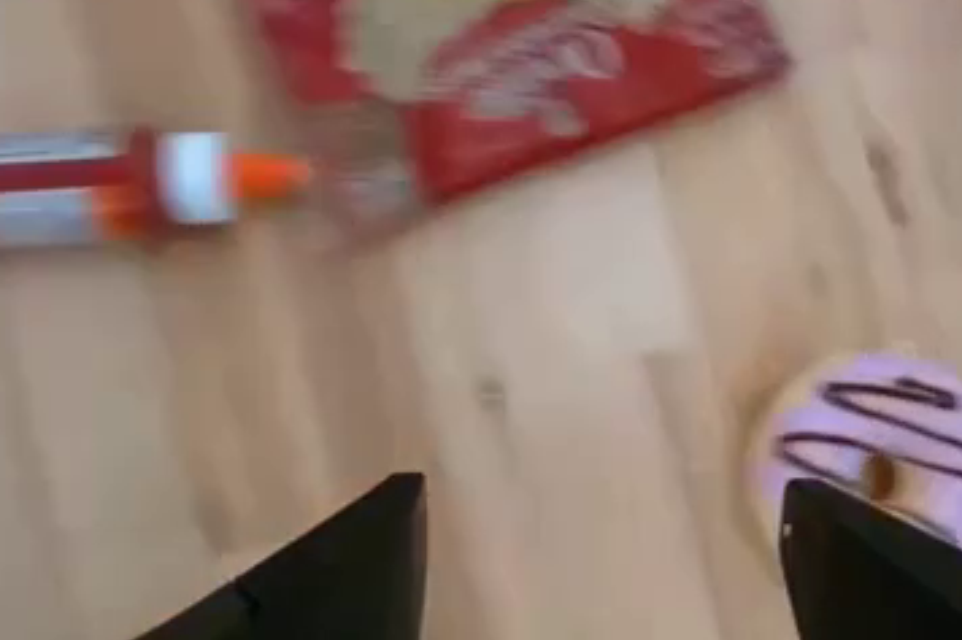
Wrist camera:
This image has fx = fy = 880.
### If the end effector travels 6 centimetres straight along where it's pointed, does it stop short of the orange-capped bottle?
[A] Yes
[B] No
A

### What up/down adjustment of the end effector, in its own frame, centers it on the red popcorn packet?
[A] down by 5.8 centimetres
[B] up by 5.8 centimetres
B

### Relative to my gripper, is the orange-capped bottle on the left or the right?
[A] right
[B] left
B

### The orange-capped bottle - up or down from the gripper's centerline in the wrist image?
[A] down
[B] up
B

### Say whether the arm needs to shift left or right to align with the red popcorn packet.
[A] right
[B] left
B

### Looking at this photo, what's the depth of the red popcorn packet?
[A] 28.5 centimetres
[B] 17.1 centimetres
[C] 47.7 centimetres
A

### With respect to the gripper, is the pink-iced donut located on the left or on the right?
[A] right
[B] left
A

